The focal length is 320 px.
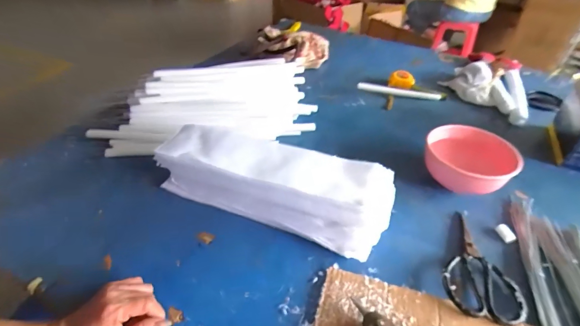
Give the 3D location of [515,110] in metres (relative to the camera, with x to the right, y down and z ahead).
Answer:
(0.545, -0.128, 0.762)

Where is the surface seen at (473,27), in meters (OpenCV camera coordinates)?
(1.383, -1.022, 2.374)

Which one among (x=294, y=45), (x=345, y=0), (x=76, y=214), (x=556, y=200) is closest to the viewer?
(x=76, y=214)

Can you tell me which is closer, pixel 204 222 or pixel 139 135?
pixel 204 222

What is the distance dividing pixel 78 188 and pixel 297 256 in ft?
1.341

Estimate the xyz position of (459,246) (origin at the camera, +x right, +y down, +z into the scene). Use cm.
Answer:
(25.7, 12.7, 48.0)

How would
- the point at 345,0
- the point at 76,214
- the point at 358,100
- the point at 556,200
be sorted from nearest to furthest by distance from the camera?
the point at 76,214 < the point at 556,200 < the point at 358,100 < the point at 345,0

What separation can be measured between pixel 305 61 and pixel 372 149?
16.99 inches

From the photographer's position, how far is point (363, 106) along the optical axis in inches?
32.35

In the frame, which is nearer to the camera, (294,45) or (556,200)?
(556,200)

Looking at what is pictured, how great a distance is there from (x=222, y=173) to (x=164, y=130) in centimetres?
26.1

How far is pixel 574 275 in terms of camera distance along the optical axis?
439 millimetres

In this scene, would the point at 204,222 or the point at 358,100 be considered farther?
the point at 358,100

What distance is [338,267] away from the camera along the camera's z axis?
1.475ft

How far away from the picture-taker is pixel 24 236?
1.573 ft

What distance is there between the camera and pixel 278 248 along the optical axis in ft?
1.562

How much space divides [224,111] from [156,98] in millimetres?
145

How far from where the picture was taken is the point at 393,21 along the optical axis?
2502 millimetres

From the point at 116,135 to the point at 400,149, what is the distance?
0.619 meters

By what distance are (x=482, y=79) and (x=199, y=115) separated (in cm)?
75.6

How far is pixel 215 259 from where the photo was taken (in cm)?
45.9

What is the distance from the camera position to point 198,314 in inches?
15.48

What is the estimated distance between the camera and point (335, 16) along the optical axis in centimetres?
220.7
